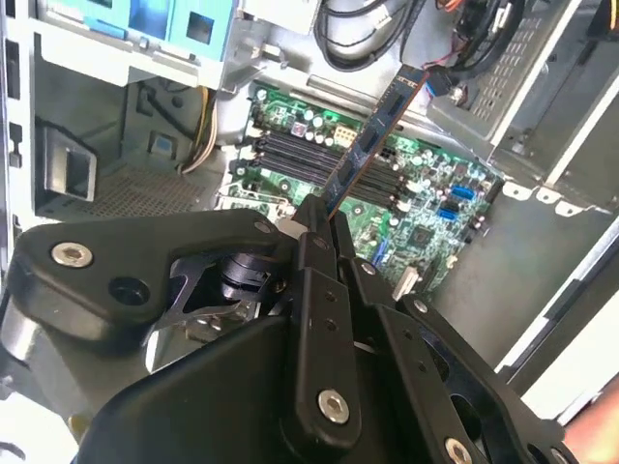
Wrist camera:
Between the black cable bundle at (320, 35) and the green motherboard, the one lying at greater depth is the green motherboard.
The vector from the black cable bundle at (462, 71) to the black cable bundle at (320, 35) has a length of 12.0 centimetres.
